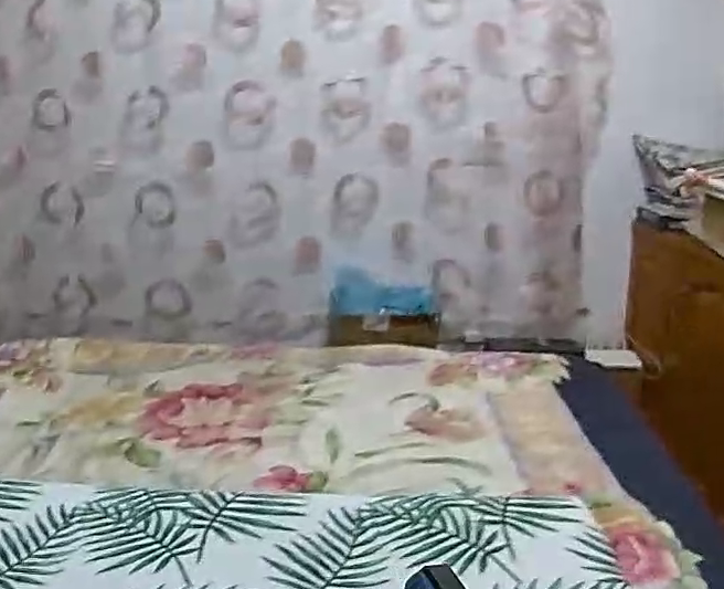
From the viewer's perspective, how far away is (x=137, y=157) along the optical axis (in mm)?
2040

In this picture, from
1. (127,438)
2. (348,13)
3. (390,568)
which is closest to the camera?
(390,568)

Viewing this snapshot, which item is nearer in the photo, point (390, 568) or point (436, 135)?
point (390, 568)

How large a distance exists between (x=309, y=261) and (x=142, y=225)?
0.538 m

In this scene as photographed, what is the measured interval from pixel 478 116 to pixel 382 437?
4.120 feet

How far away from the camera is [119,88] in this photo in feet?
6.512

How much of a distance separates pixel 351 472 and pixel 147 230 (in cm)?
133.7

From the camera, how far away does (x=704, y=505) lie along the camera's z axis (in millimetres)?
950

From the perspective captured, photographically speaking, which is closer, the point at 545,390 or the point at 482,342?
the point at 545,390

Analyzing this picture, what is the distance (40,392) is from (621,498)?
108.1 centimetres

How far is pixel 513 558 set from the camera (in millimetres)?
413

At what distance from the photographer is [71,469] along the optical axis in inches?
38.68

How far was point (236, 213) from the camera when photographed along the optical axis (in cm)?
210.6

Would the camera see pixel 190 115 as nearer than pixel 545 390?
No

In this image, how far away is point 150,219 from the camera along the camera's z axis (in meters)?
2.087

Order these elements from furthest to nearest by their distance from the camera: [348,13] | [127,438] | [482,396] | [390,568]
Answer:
[348,13] > [482,396] > [127,438] > [390,568]

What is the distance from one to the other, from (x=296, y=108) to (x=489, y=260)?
0.753 meters

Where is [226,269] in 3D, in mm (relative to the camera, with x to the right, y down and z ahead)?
(-424, -82, 2142)

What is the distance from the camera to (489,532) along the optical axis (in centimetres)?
44.3

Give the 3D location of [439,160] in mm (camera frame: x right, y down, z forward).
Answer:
(252, -413, 2104)

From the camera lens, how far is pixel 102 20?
75.85 inches

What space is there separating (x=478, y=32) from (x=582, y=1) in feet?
1.272

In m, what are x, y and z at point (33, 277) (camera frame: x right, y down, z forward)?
(-1.080, -0.075, 2.098)
